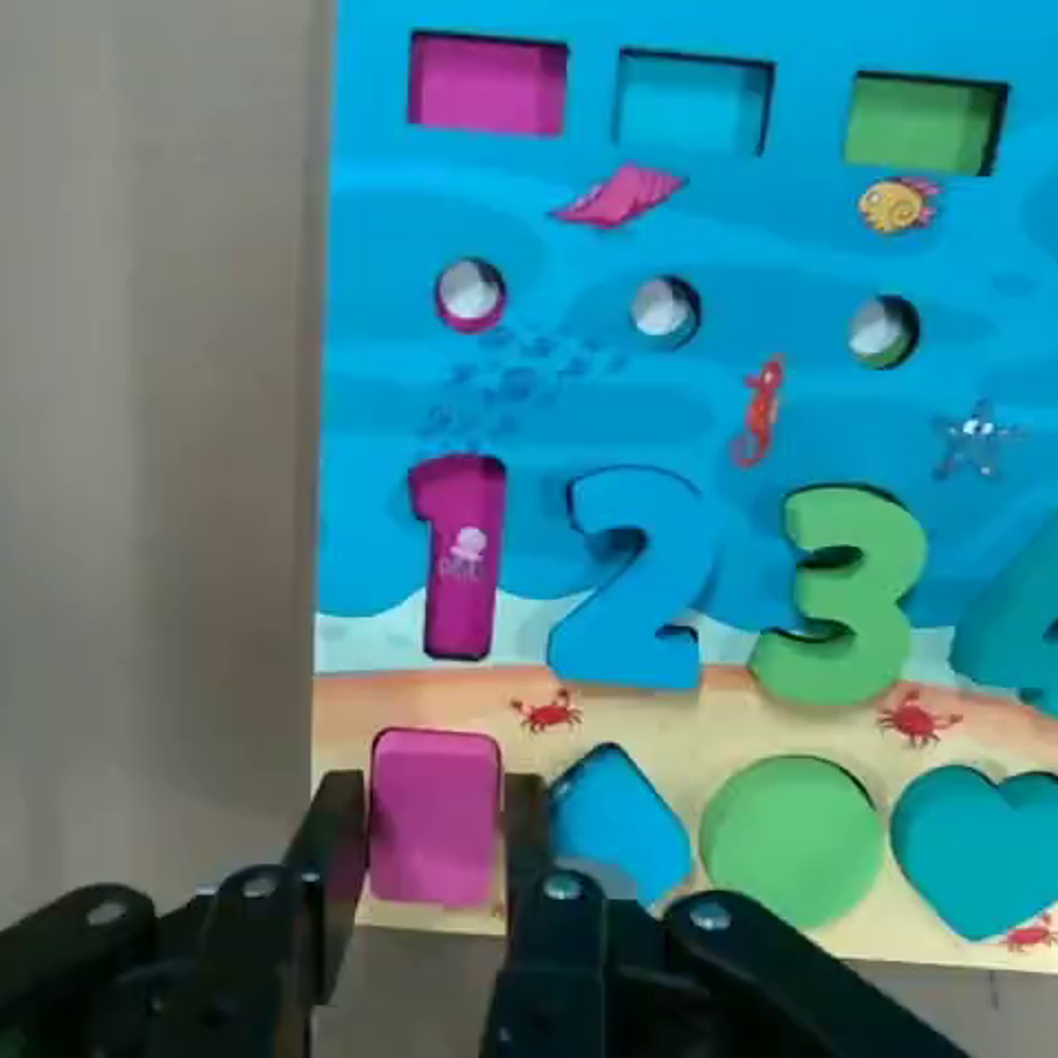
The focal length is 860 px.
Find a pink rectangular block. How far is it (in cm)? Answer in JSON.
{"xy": [435, 816], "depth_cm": 15.4}
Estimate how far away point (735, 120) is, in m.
0.146
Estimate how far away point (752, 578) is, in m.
0.163
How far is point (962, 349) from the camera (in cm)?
15.3
